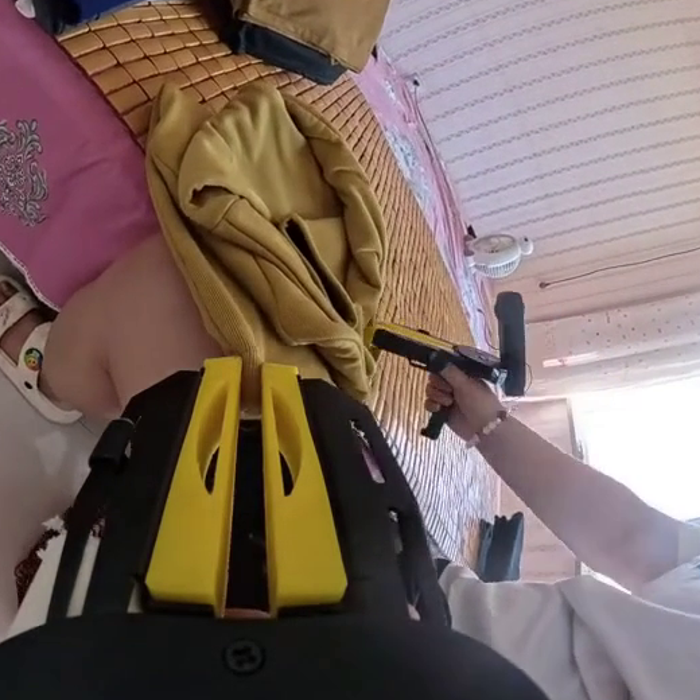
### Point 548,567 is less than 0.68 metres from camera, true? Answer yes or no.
no

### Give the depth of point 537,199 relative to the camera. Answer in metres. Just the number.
2.027

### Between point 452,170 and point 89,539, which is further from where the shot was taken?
point 452,170

